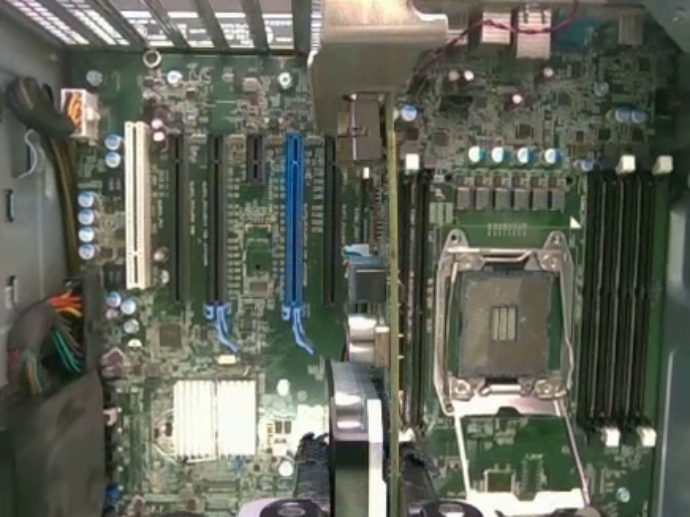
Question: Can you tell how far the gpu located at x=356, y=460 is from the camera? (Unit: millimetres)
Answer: 132

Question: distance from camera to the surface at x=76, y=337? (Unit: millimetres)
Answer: 307

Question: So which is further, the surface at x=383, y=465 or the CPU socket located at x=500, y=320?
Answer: CPU socket located at x=500, y=320

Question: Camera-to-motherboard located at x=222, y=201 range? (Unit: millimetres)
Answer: 331

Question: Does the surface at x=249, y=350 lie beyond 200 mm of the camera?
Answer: yes

